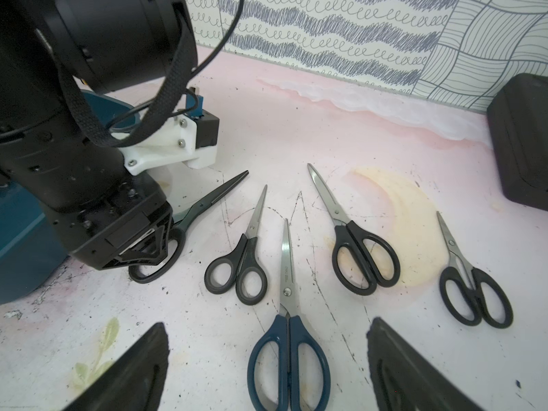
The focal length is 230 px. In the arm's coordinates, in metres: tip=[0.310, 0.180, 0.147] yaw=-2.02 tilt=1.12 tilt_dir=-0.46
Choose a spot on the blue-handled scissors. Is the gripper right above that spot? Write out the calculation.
Blue-handled scissors: at (287, 333)
Spot straight below the gripper: (265, 363)
Offset right in the picture ≈ 0.021 m
Offset up in the picture ≈ 0.021 m
Picture right, in the arm's axes = (cos(yaw), sin(yaw)) = (cos(-2.02), sin(-2.02)) = (-0.434, -0.901)
Picture up, in the arm's axes = (-sin(yaw), cos(yaw)) = (0.901, -0.434)
Move = offset right * picture right + offset up * picture up = 0.021 * (-0.434, -0.901) + 0.021 * (0.901, -0.434) = (0.010, -0.028) m
Goal = tip + move = (0.310, 0.180) + (0.010, -0.028) = (0.320, 0.152) m
Length of the move = sqrt(0.010^2 + (-0.028)^2) = 0.030 m
Lined up (within 0.02 m)? 0.030 >= 0.02, so no
